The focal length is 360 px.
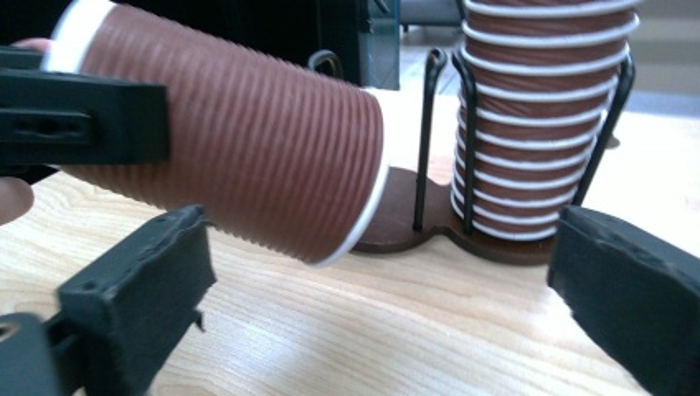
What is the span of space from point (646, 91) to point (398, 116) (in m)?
1.31

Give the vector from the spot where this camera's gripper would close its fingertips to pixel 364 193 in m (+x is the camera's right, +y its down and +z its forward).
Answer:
(-0.003, -0.008, 0.023)

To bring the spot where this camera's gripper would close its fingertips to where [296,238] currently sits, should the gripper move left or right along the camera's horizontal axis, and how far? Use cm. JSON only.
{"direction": "left", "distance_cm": 3.0}

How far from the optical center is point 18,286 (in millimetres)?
272

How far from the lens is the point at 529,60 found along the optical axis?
18.1 cm

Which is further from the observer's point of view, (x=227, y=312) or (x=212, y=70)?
(x=227, y=312)

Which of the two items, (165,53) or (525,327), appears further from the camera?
(525,327)

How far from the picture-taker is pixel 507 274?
0.25 meters

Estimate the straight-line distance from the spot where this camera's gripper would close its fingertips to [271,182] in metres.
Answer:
0.04

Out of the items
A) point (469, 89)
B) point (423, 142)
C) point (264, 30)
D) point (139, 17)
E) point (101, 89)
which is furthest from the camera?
point (264, 30)

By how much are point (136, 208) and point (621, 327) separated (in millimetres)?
380

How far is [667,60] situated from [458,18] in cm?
204.3

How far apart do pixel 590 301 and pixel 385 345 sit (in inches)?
6.10

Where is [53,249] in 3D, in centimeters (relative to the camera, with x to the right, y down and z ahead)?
(-25.2, 4.5, 30.4)

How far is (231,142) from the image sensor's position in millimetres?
118

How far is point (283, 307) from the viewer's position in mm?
238

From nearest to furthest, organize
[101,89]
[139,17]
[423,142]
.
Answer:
1. [101,89]
2. [139,17]
3. [423,142]

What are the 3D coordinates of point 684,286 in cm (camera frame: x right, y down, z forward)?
(5.1, 1.4, 5.5)

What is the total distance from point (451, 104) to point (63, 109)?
1.522 feet

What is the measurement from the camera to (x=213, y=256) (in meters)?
0.28

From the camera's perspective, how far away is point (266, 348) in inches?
8.44

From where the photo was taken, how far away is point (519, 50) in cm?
18.1

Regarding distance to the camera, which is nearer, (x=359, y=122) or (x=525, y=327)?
(x=359, y=122)

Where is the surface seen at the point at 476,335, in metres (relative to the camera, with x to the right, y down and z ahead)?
(0.075, 0.082, 0.211)

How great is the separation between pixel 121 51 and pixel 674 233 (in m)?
0.36

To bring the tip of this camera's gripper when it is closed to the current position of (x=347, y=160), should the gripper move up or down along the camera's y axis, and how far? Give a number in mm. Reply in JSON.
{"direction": "up", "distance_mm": 20}

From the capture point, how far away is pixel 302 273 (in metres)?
0.26
